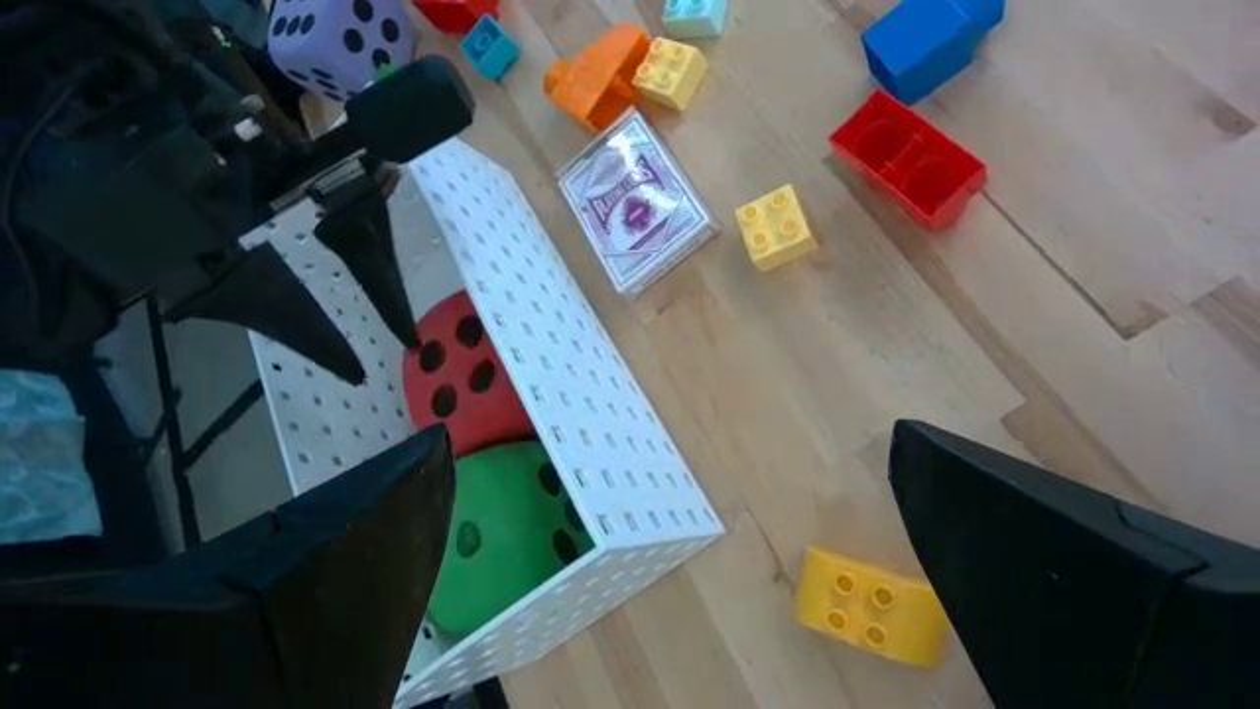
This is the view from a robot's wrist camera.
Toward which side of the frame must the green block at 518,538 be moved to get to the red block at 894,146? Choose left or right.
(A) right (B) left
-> A
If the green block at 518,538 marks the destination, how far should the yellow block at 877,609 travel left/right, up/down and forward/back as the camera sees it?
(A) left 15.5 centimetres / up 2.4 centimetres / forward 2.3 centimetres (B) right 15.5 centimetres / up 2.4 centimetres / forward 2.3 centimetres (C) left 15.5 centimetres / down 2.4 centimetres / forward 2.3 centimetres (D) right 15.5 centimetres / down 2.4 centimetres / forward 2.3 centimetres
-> A
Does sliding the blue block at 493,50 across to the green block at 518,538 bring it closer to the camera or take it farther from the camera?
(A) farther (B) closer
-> B
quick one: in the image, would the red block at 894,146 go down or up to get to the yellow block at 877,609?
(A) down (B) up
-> A
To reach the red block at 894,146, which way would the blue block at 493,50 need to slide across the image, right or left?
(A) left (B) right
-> B
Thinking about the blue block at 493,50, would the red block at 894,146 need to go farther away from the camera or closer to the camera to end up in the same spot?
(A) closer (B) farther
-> B
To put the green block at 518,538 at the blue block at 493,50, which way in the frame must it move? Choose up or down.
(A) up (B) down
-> A
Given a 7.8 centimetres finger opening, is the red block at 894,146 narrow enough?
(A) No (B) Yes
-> B
